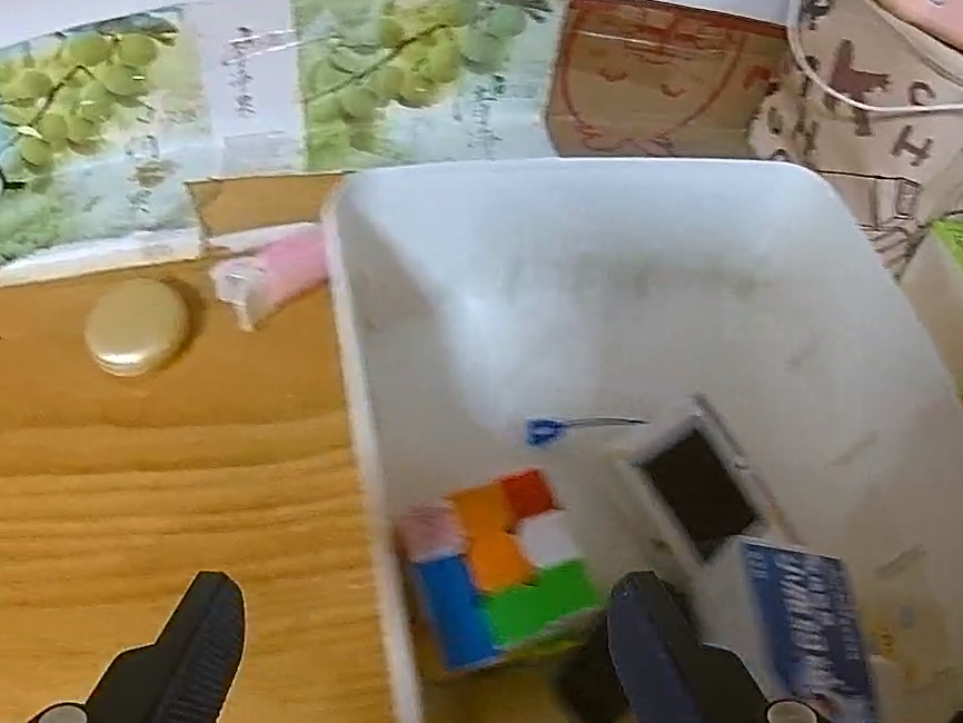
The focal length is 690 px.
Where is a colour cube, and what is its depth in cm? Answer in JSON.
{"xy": [502, 580], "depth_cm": 20.9}
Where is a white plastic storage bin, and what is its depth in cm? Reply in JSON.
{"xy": [502, 294], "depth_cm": 33.9}
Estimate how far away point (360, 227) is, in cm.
27.5
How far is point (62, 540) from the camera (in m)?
0.266
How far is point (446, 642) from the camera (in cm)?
19.9
